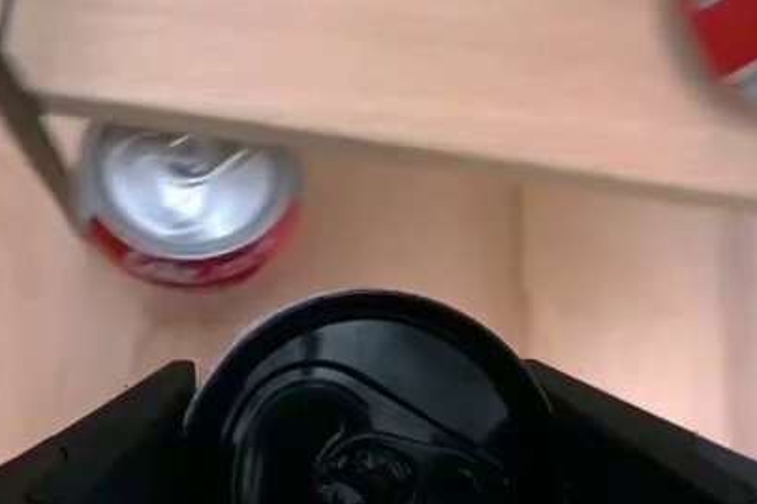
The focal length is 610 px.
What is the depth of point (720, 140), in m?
0.160
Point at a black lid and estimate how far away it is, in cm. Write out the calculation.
Position in the image: (372, 497)
Edges: (185, 452), (555, 452)
Size in pixels = 555 - 185 = 370 px
Actual size ≈ 5.4 cm
Depth = focal length · actual size / size in pixels = 610 · 5.4 / 370 = 8.9 cm
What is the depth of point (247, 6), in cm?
14.3
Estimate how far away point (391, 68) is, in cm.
14.7
